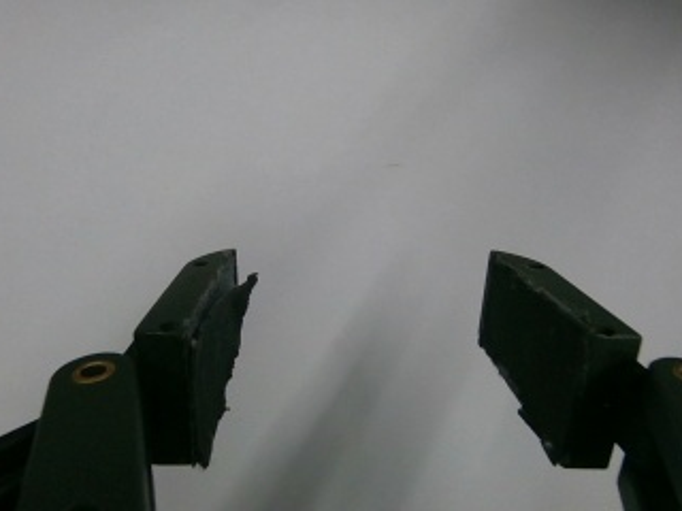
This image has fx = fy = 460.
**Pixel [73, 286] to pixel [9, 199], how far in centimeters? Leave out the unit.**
5.4

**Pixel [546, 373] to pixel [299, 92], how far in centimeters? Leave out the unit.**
19.6

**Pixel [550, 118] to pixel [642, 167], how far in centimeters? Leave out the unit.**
5.0

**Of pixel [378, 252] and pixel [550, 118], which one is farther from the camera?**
pixel [550, 118]

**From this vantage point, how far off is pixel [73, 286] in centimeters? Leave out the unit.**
16.7

